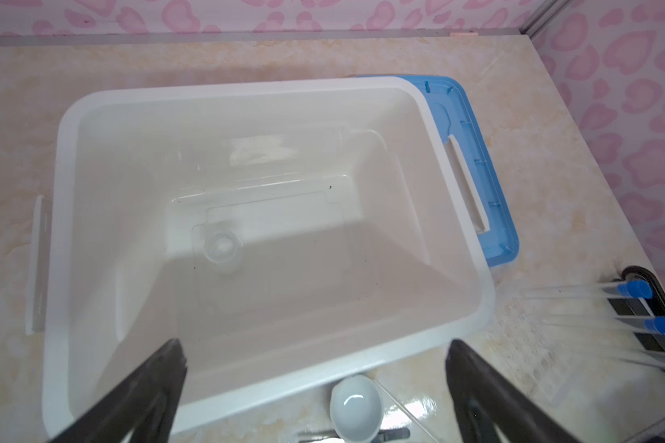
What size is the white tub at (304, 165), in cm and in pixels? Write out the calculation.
Physical span: about 32.8 cm
Edge pixels: (50, 265), (478, 244)
Span in the image = sqrt((478 - 50)^2 + (265 - 244)^2) = 429 px
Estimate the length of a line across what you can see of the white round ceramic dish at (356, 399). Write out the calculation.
Physical span: about 6.5 cm
Edge pixels: (330, 409), (382, 409)
Span in the image = 382 - 330 = 52 px
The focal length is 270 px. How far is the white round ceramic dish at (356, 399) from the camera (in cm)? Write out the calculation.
Depth = focal length * physical span / span in the image = 270 * 6.5 / 52 = 33.8 cm
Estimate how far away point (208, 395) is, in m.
0.18
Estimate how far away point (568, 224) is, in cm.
48.9
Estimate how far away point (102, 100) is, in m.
0.22
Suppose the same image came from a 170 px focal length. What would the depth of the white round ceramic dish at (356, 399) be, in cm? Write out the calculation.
Depth = focal length * physical span / span in the image = 170 * 6.5 / 52 = 21.2 cm
